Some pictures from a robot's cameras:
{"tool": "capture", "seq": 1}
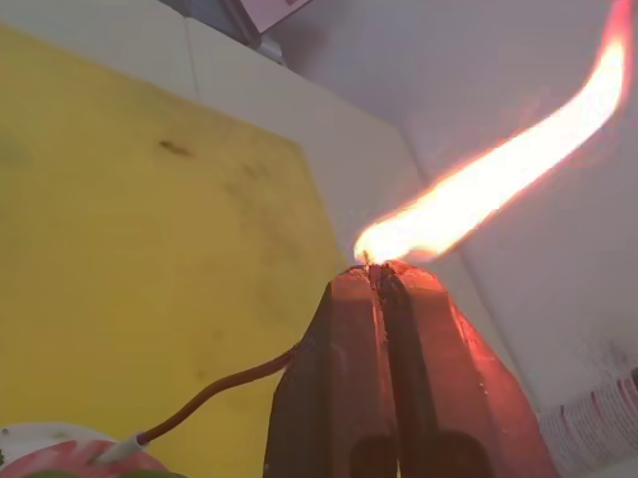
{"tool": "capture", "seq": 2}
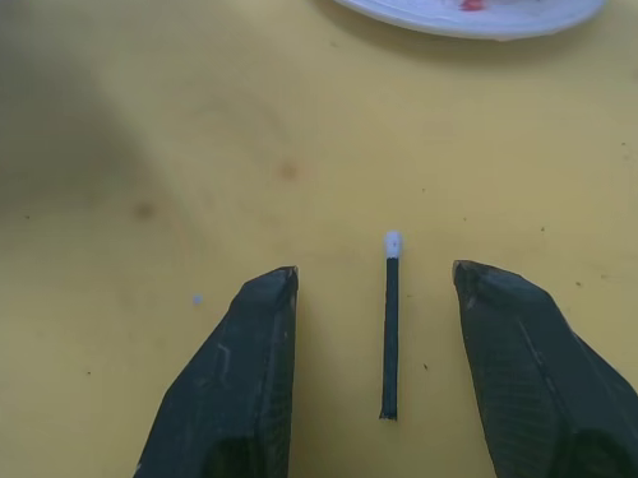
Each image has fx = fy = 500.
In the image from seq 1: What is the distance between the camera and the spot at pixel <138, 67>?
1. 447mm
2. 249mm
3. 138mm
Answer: 1
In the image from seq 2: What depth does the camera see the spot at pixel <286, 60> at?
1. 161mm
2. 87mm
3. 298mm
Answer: 1
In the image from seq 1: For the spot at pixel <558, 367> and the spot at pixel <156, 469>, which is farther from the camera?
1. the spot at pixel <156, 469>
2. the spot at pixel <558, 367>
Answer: 2
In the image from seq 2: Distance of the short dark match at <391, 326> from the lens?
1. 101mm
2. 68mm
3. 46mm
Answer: 1
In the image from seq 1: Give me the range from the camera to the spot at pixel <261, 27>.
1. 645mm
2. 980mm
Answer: 2
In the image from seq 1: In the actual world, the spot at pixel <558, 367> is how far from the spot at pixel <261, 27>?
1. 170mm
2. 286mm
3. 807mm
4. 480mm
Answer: 3
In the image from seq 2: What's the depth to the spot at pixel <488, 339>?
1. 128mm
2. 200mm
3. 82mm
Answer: 3
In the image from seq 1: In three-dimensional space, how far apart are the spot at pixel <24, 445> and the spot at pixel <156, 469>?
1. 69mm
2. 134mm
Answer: 1
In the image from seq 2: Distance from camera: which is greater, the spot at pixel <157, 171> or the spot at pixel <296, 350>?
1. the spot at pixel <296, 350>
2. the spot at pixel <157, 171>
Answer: 2
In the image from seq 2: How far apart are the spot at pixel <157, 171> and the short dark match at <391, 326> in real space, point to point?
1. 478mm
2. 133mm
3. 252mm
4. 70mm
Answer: 4
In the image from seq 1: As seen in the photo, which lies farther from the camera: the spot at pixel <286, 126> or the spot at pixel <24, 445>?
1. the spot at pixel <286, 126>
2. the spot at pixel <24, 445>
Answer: 1
